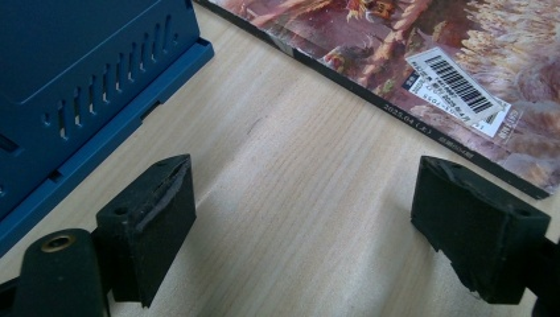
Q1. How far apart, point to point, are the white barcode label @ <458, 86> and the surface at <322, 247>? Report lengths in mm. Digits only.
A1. 94

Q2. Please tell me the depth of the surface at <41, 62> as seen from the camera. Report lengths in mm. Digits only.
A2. 84

